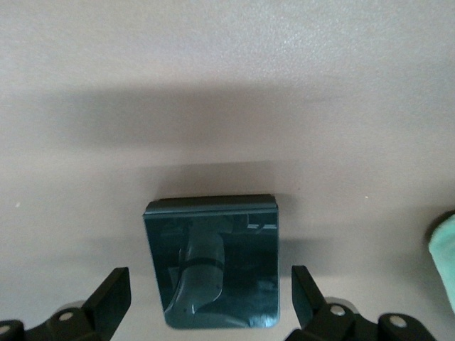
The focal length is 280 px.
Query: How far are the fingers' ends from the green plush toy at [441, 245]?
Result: 12.6 cm.
